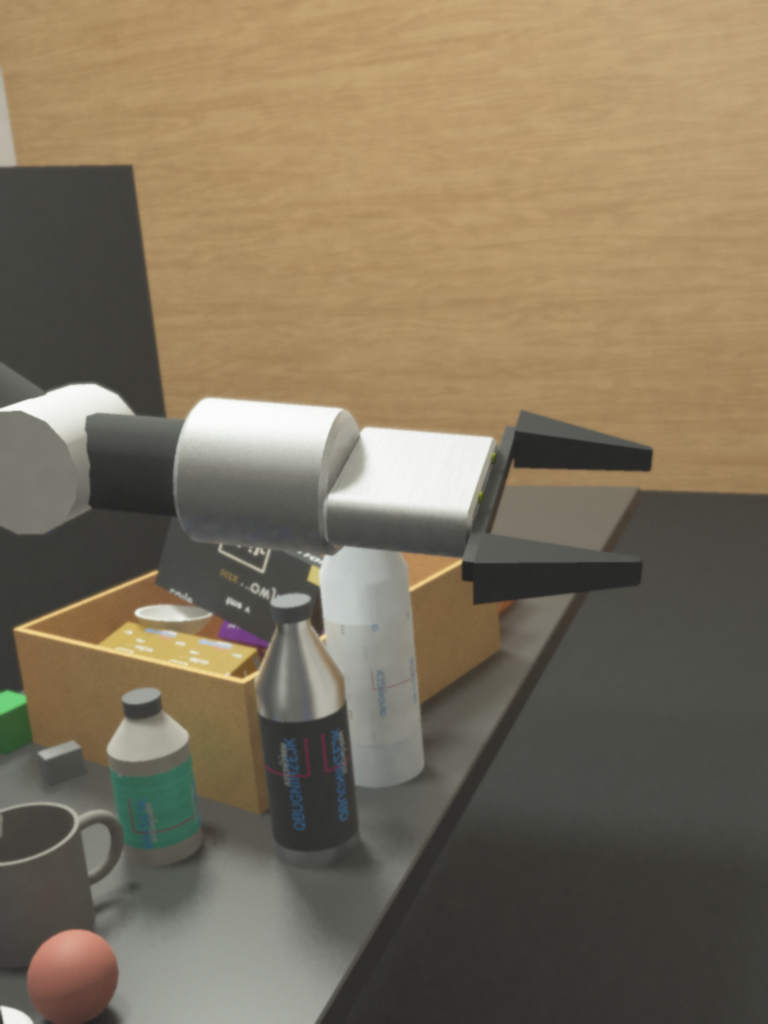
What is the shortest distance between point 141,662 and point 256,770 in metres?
0.144

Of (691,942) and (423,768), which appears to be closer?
(423,768)

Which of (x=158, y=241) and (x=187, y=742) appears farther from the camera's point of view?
(x=158, y=241)

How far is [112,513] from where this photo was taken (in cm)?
204.5

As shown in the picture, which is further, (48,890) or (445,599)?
(445,599)

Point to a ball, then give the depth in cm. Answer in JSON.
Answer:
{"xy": [72, 977], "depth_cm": 72.6}

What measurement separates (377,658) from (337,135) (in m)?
3.996

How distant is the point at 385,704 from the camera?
0.998m

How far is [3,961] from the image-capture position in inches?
32.04

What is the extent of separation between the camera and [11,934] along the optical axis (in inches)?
31.76

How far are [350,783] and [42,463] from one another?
47.4 centimetres

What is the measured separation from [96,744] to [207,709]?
0.557 ft

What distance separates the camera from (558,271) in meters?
4.402

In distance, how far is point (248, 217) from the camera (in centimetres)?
491.2

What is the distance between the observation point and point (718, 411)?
14.060ft

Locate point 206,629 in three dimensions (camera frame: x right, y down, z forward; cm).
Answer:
(-20.2, 13.4, 134.0)

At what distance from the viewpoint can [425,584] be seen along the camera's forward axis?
1163mm

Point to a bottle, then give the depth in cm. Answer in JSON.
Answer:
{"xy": [306, 743], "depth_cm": 87.4}

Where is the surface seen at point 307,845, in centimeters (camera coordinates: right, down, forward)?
(-5.8, 25.4, 89.6)
